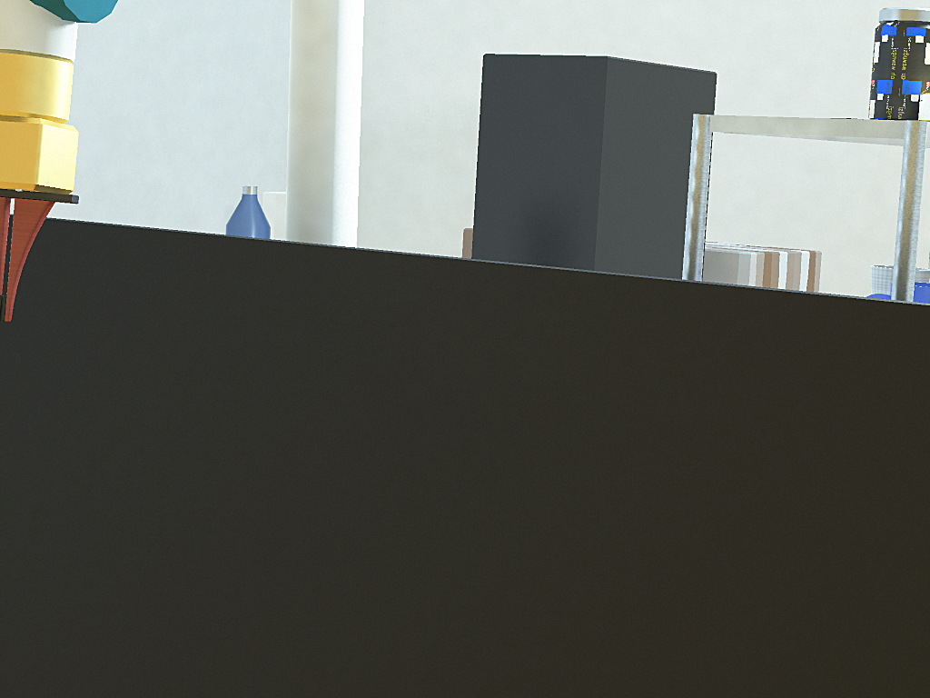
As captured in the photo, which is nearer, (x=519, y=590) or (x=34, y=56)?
(x=34, y=56)

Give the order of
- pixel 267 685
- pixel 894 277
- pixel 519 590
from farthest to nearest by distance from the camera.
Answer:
1. pixel 894 277
2. pixel 267 685
3. pixel 519 590

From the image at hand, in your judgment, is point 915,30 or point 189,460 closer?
point 189,460

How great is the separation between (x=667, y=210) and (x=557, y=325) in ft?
8.81

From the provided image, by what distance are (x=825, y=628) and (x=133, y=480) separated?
67.5 centimetres

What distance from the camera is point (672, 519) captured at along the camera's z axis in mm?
1353

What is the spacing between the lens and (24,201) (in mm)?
1324

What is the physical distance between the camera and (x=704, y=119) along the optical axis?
6.231 ft

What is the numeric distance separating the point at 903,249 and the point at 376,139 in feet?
14.42

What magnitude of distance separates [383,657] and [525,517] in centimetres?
18.8

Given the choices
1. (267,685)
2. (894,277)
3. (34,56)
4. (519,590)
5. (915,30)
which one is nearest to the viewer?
(34,56)

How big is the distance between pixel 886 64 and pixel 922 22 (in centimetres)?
5.4

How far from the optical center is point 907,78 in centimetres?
186.4

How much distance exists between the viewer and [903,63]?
6.116 ft

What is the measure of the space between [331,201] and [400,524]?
0.38 meters

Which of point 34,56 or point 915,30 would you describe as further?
point 915,30

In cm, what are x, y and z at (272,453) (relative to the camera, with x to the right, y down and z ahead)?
(-16.3, 8.9, 157.3)

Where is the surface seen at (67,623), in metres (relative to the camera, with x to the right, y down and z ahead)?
(-0.371, 0.256, 1.732)

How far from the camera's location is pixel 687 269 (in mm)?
1917

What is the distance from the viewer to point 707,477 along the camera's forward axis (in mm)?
1334

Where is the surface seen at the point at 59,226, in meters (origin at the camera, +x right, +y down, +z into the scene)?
(-0.374, -0.113, 1.710)

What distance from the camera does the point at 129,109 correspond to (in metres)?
5.01

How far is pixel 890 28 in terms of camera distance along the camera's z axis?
186.9cm
